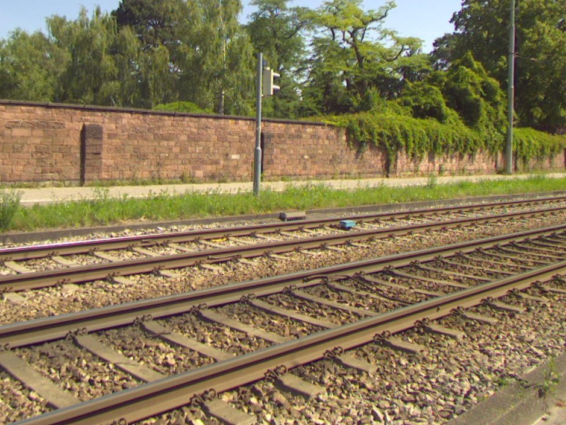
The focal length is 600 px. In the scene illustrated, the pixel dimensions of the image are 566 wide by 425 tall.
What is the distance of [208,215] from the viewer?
11.0 m

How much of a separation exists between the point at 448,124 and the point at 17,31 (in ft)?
156

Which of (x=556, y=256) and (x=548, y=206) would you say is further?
(x=548, y=206)

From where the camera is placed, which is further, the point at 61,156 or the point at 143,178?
the point at 143,178

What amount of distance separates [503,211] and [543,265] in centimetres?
824

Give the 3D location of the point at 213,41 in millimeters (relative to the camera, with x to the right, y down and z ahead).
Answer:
(-4338, -10263, 36655)

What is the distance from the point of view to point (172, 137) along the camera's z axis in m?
17.4

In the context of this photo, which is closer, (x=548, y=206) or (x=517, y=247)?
(x=517, y=247)

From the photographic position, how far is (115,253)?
8.10m

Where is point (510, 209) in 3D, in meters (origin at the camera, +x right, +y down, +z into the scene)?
(5.97, -0.12, 17.18)

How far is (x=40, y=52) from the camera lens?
58.6 m

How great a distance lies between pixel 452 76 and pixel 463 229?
24247 millimetres

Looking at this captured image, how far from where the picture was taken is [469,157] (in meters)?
33.0

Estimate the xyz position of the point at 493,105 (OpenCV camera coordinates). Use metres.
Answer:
(11.18, -5.62, 34.10)

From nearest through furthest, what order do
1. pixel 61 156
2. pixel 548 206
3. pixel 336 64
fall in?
1. pixel 61 156
2. pixel 548 206
3. pixel 336 64

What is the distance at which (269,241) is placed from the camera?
8674 millimetres

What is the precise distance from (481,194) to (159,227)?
40.0 feet

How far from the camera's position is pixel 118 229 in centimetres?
933

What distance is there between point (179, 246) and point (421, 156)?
21338 mm

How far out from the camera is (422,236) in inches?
436

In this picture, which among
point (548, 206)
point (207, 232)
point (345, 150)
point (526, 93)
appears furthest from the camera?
point (526, 93)

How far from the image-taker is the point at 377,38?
46542mm

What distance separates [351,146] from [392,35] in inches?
958
